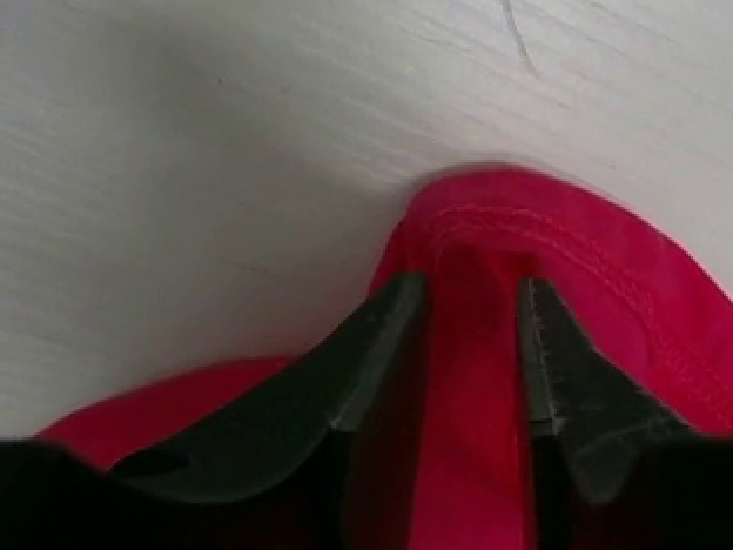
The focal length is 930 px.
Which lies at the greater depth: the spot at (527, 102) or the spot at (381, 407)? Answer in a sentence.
My answer is the spot at (527, 102).
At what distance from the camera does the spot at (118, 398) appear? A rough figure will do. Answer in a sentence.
The camera is 182 millimetres from the spot at (118, 398).
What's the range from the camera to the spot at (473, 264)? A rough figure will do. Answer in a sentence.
It's about 171 millimetres away.
